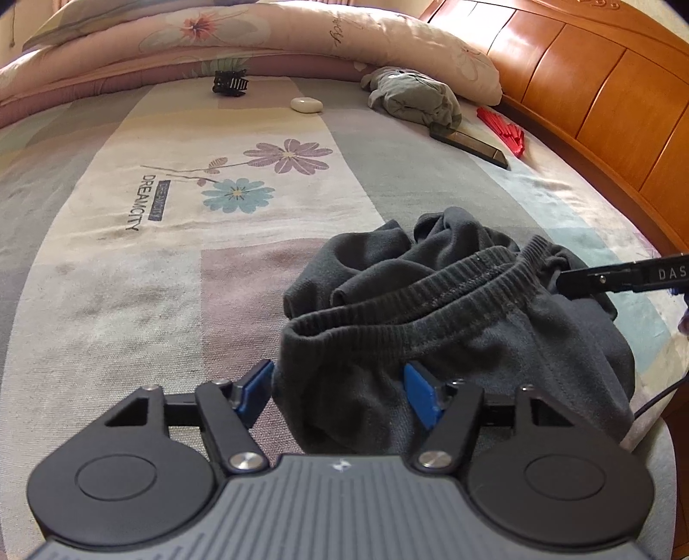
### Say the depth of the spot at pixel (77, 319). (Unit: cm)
17.5

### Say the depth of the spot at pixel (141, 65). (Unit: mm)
507

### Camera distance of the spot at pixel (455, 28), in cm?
101.7

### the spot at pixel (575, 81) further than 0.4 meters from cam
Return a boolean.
True

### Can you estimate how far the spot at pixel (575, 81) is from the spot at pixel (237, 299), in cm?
107.8

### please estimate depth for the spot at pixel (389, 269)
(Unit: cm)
17.3

